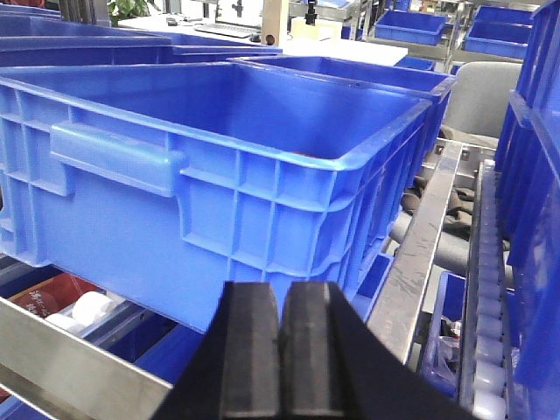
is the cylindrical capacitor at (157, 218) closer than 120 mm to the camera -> Not found.
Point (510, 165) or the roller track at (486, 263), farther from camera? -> Point (510, 165).
